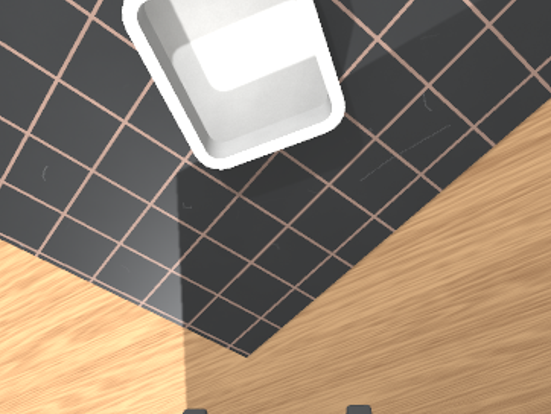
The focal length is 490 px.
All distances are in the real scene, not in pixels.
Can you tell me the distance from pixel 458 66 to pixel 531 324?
22.3 centimetres

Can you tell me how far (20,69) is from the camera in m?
0.25

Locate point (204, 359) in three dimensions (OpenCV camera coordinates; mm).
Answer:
(-56, 122, 384)

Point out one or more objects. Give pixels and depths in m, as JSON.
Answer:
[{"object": "tray", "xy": [236, 47], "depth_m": 0.244}]

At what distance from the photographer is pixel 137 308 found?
349 millimetres

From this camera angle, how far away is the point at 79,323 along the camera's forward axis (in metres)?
0.36

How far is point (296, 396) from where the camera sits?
0.41m

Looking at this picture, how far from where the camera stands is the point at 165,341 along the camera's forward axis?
1.214 feet

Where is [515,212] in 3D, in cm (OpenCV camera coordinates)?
(15.0, 0.4, 31.3)

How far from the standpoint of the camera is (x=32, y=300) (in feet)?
1.12

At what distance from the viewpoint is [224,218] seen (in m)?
0.30

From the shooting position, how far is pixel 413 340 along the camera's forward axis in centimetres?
37.8
